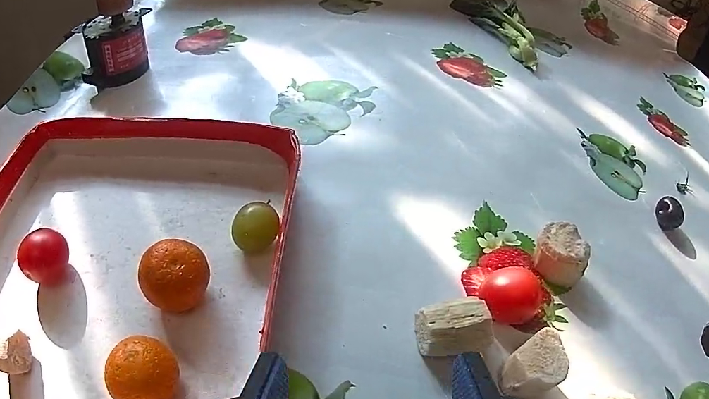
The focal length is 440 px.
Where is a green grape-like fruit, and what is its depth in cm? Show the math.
Pixel: (255, 227)
Endpoints: (236, 246), (274, 208)
Apparent size = √((274 - 236)² + (246 - 208)²) = 54 px
True size ≈ 2.9 cm
Depth = focal length × true size / apparent size = 440 × 2.9 / 54 = 23.6 cm
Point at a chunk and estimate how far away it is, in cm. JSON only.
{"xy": [454, 328], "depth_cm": 20.1}
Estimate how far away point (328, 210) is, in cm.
26.7
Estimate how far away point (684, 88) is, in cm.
52.3
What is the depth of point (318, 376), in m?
0.201
